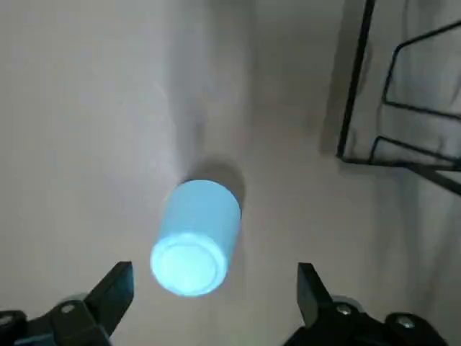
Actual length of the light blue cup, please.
Around 9.8 centimeters.
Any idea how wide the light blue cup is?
Around 5.5 centimeters.
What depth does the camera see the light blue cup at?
Around 18.5 centimeters.
